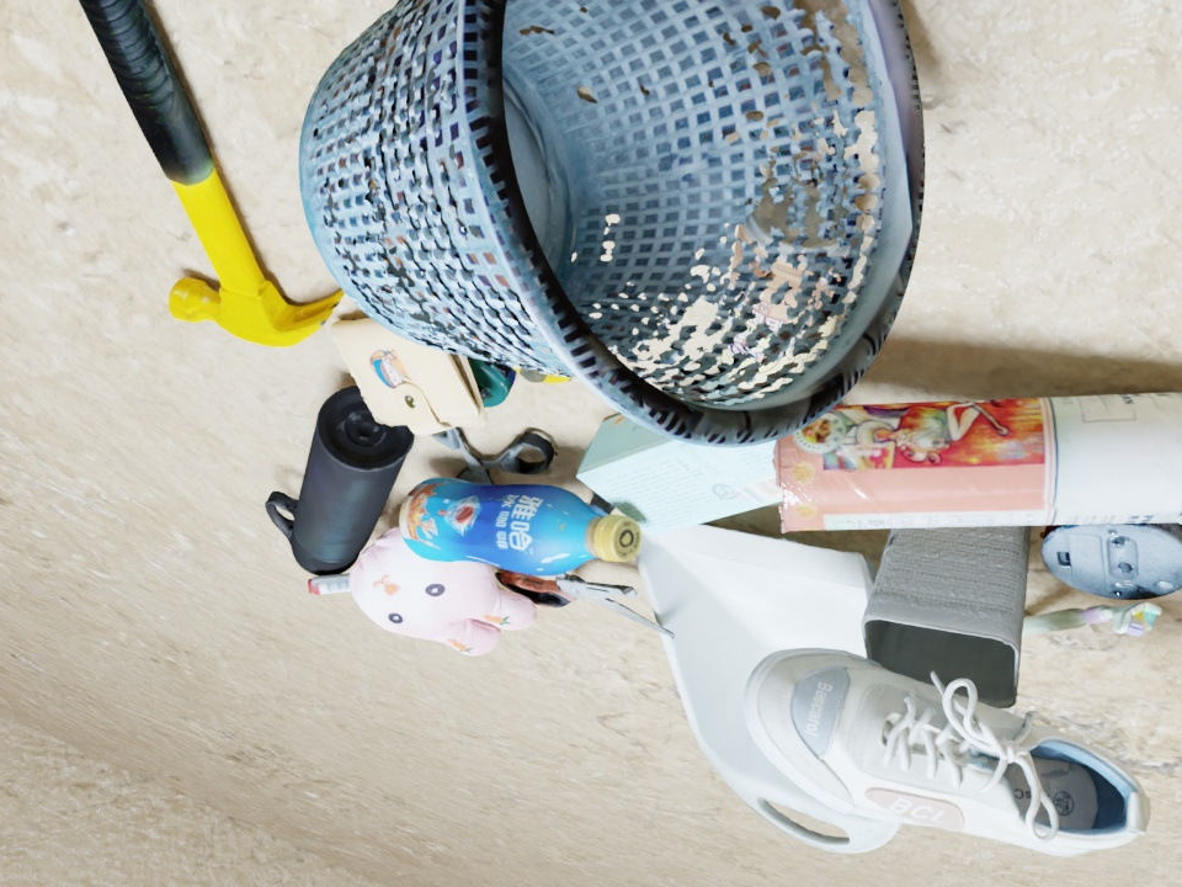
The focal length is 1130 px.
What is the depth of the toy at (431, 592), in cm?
95.7
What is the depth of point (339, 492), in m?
0.86
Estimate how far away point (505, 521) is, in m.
0.78
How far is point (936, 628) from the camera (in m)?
0.65
